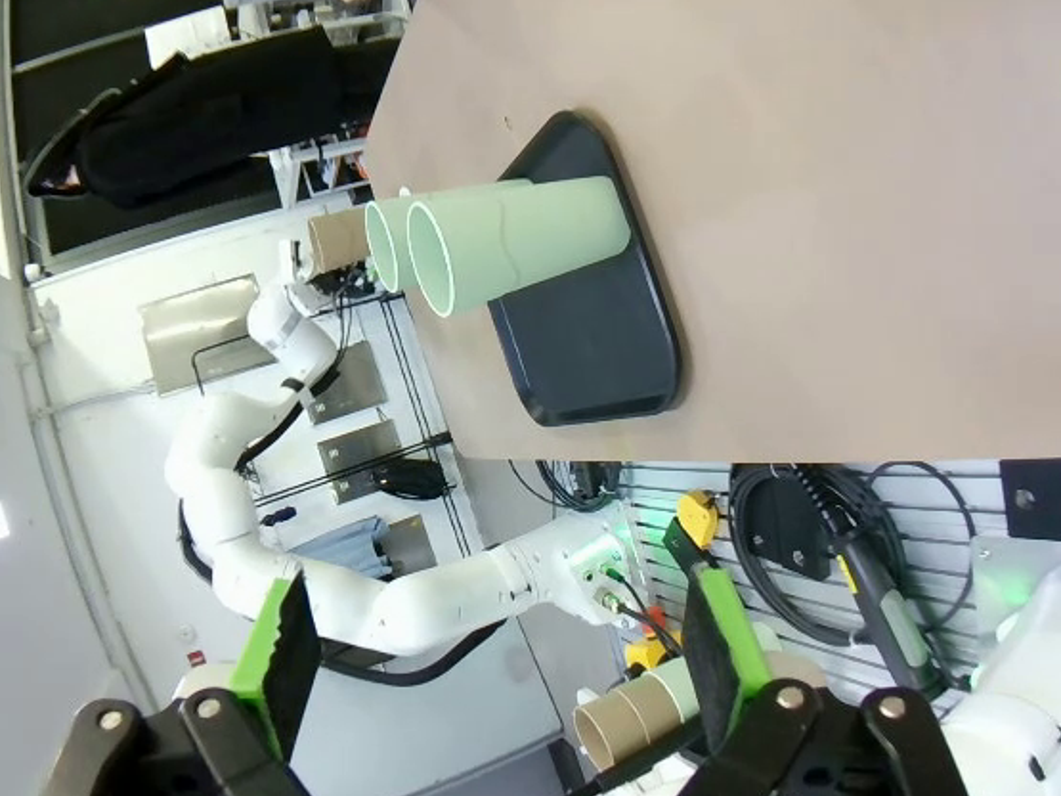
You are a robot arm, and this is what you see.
Query: How wide must the gripper open to fit around the green cups at pixel x=520, y=240? Measure in cm.
Result: 7.2
Query: how big is the green cups at pixel x=520, y=240 lengthwise
Measure in cm.
Result: 17.0
Query: Estimate the camera's range to the green cups at pixel x=520, y=240. Measure in cm.
Result: 48.6
